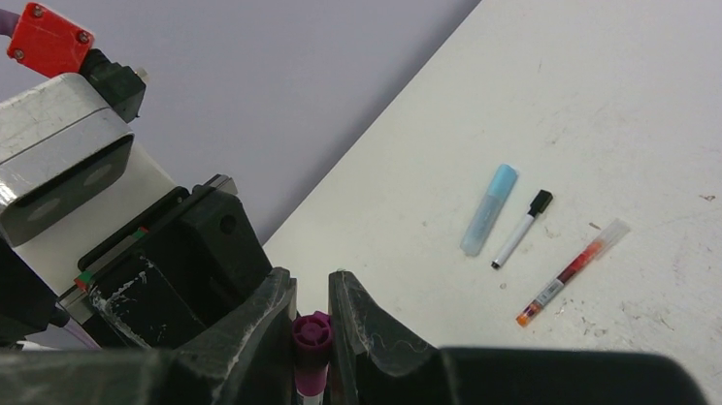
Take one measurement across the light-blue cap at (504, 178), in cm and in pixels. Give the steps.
True size ≈ 4.3 cm
Edge pixels: (495, 197), (511, 167)
Size in pixels = √((511 - 495)² + (197 - 167)²) = 34 px
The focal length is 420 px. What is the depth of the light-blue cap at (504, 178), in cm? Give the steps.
Distance = focal length · true size / size in pixels = 420 · 4.3 / 34 = 53.1 cm
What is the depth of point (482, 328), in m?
0.450
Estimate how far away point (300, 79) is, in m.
0.645
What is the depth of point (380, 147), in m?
0.680
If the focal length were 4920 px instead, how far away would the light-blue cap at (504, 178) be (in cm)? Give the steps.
Distance = focal length · true size / size in pixels = 4920 · 4.3 / 34 = 622.2 cm
